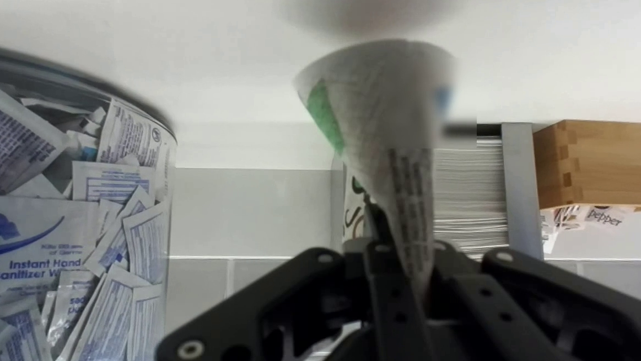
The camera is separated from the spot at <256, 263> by 45.3 cm.
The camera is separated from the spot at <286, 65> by 20.8 cm.
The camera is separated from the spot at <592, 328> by 10.0 cm.
